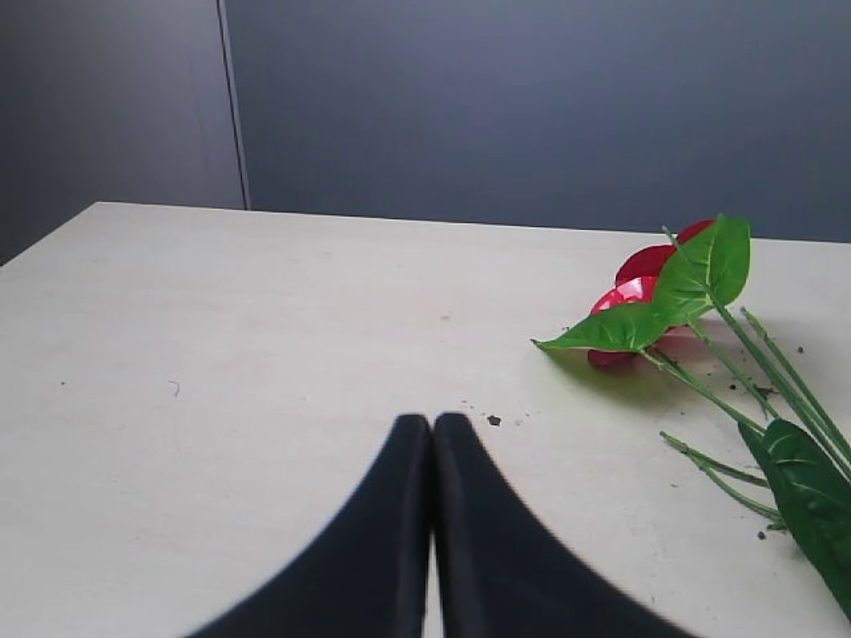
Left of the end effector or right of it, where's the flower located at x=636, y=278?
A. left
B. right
B.
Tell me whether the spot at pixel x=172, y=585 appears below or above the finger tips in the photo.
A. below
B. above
A.
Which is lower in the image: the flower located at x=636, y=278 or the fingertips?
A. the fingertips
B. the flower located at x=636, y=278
A.
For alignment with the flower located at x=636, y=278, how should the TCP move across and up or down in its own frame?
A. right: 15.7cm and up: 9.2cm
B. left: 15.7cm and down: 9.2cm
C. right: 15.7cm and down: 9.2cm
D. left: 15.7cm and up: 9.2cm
C.
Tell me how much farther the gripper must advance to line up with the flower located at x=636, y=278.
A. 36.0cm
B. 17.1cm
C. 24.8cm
A.
